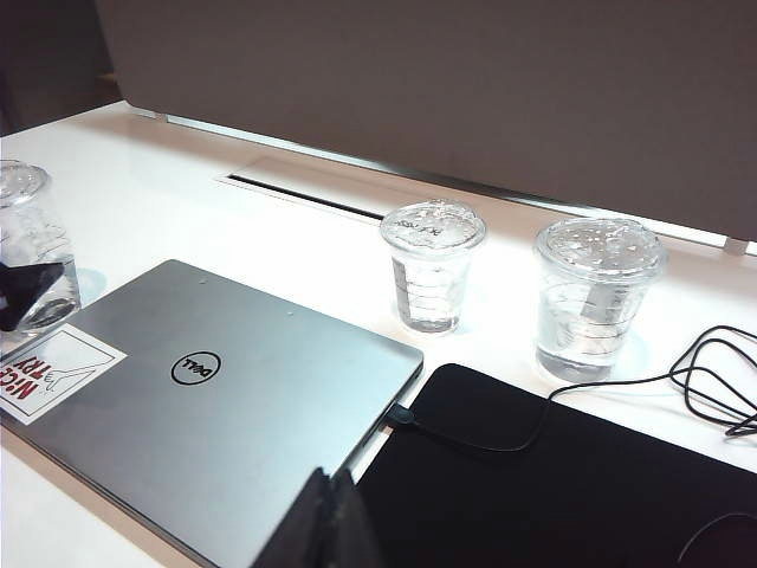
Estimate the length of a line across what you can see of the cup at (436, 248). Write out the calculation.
True size ≈ 12.4 cm
Edges: (426, 201), (455, 327)
Size in pixels = sqrt((455 - 426)^2 + (327 - 201)^2) = 129 px
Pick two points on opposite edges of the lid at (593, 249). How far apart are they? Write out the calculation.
True size ≈ 9.4 cm
Edges: (536, 248), (665, 252)
Size in pixels = sqrt((665 - 536)^2 + (252 - 248)^2) = 129 px
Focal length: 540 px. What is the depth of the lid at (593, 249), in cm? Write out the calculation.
Depth = focal length * true size / size in pixels = 540 * 9.4 / 129 = 39.3 cm
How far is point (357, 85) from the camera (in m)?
0.787
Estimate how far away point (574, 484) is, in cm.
37.5
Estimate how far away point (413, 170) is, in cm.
82.4
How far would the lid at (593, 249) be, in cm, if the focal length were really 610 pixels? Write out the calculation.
Depth = focal length * true size / size in pixels = 610 * 9.4 / 129 = 44.4 cm
